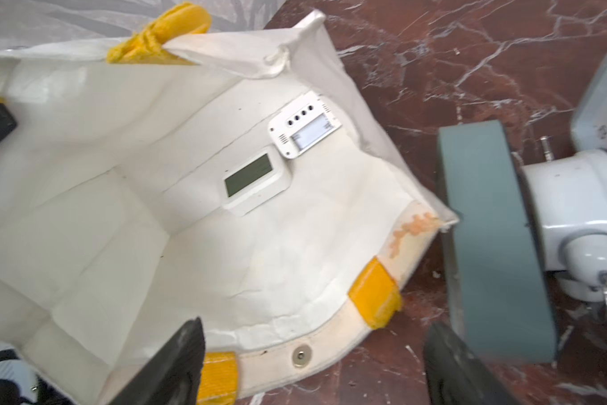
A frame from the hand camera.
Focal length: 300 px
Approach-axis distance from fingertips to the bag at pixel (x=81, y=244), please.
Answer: The bag is 14.2 centimetres ahead.
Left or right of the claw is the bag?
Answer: I'd say left.
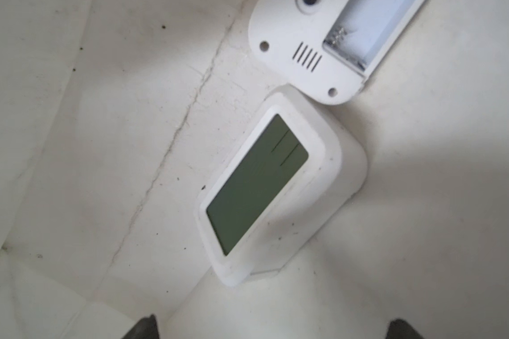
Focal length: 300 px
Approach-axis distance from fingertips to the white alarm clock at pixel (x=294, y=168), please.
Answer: The white alarm clock at pixel (x=294, y=168) is 4.7 centimetres ahead.
